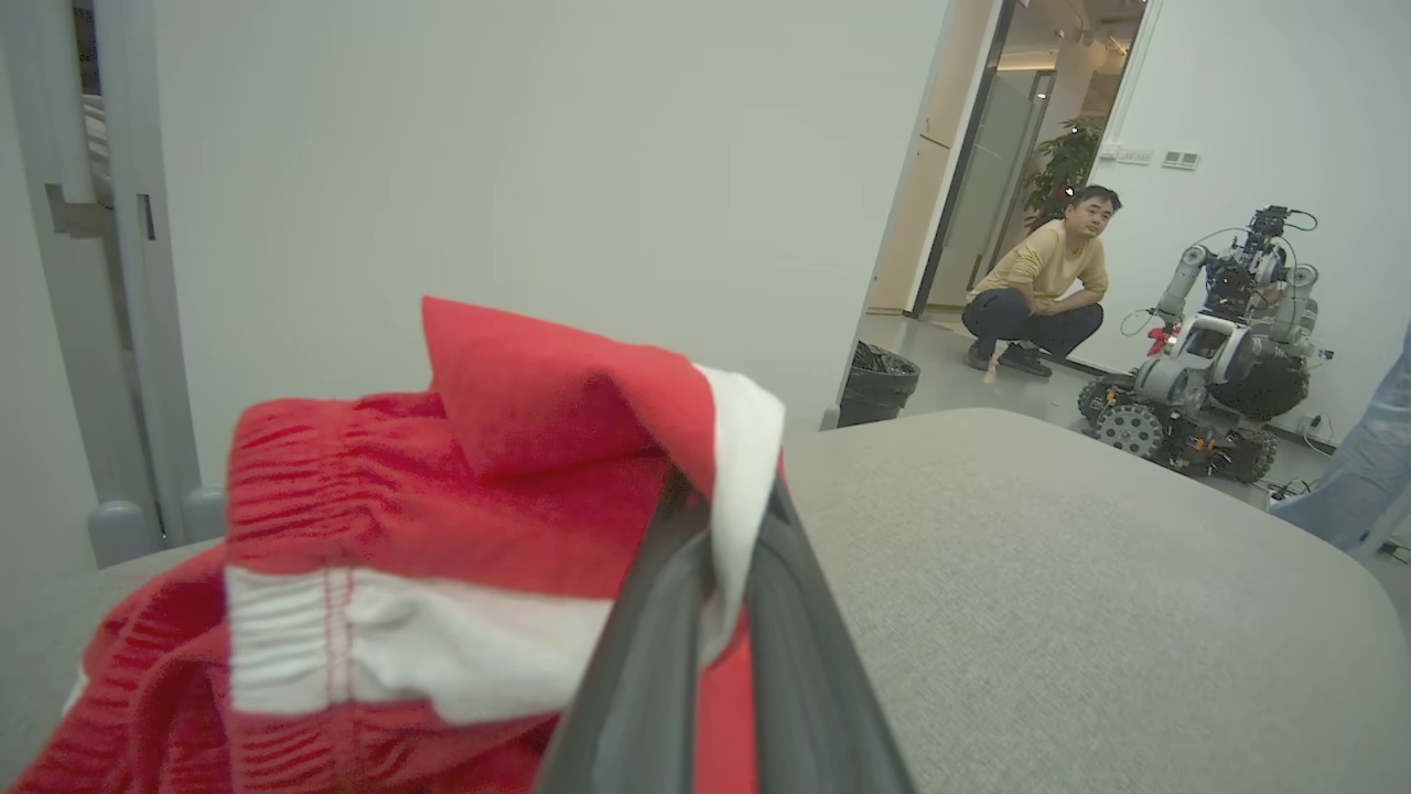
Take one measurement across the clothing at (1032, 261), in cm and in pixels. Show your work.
Actual size ≈ 34.2 cm
Endpoints: (1027, 237), (1041, 304)
Size in pixels = sqrt((1041 - 1027)^2 + (304 - 237)^2) = 68 px
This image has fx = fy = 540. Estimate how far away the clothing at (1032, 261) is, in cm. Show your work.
Distance from the camera = focal length * actual size / size in pixels = 540 * 34.2 / 68 = 271.6 cm
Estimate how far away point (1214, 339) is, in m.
1.988
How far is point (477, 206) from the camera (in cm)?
56.2
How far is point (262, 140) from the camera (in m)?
0.439
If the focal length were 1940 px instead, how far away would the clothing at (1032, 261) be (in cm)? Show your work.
Distance from the camera = focal length * actual size / size in pixels = 1940 * 34.2 / 68 = 975.7 cm
